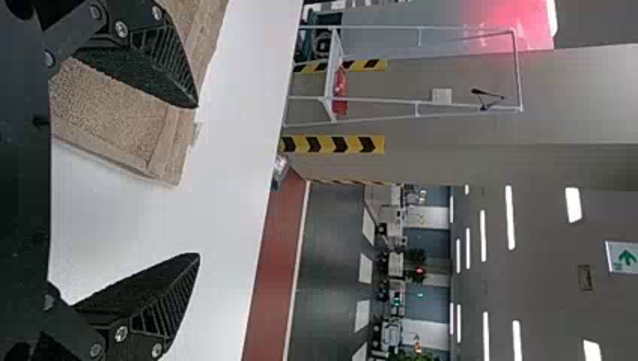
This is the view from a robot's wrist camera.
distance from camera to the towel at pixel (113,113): 22 centimeters
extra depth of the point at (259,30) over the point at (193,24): 15 centimeters
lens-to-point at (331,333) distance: 441 centimeters
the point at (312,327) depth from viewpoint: 357 centimeters
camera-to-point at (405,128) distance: 215 centimeters
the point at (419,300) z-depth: 1401 centimeters
